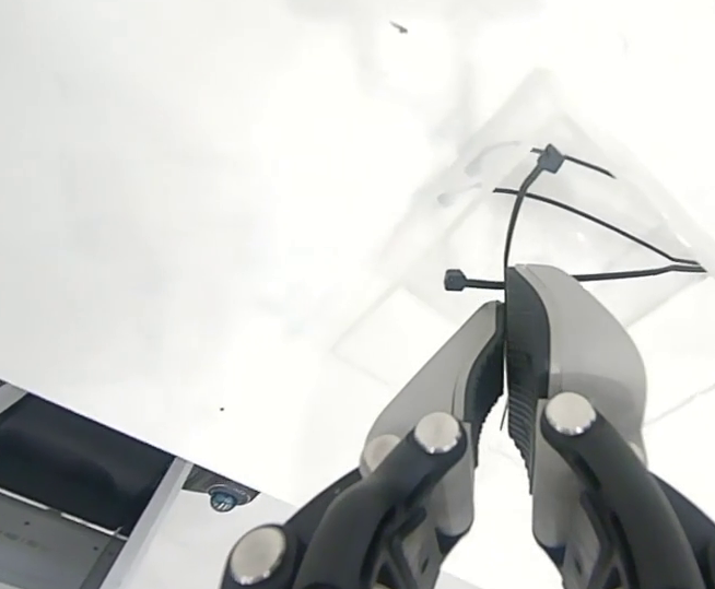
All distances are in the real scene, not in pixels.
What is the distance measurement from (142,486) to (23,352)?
551mm

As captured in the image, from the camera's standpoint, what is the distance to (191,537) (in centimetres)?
184.2

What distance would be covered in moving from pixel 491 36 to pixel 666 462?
202mm

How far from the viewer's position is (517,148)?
0.140 m

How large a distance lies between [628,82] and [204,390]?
0.695 ft

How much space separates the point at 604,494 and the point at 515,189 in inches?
4.13

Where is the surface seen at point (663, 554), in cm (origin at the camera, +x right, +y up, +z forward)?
(4.0, -3.5, 5.6)

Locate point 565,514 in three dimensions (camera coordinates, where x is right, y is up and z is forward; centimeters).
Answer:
(3.6, -3.9, 7.8)

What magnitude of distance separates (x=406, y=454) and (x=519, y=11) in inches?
4.42

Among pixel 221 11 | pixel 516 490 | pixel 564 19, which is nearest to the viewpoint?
pixel 564 19

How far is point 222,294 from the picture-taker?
0.680 ft

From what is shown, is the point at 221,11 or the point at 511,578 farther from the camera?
the point at 511,578

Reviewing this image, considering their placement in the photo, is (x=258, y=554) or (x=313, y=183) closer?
(x=258, y=554)

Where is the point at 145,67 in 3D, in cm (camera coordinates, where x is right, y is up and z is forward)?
(-5.5, 6.4, 16.1)

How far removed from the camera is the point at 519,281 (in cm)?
11.1

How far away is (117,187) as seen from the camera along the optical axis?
0.189m

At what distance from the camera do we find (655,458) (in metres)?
0.201

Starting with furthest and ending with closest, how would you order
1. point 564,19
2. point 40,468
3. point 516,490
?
1. point 40,468
2. point 516,490
3. point 564,19

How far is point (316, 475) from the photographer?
0.881ft

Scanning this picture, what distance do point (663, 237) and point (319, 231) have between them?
0.117m

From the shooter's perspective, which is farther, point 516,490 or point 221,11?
point 516,490

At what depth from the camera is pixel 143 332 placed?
0.231 meters

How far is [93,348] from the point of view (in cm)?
24.3
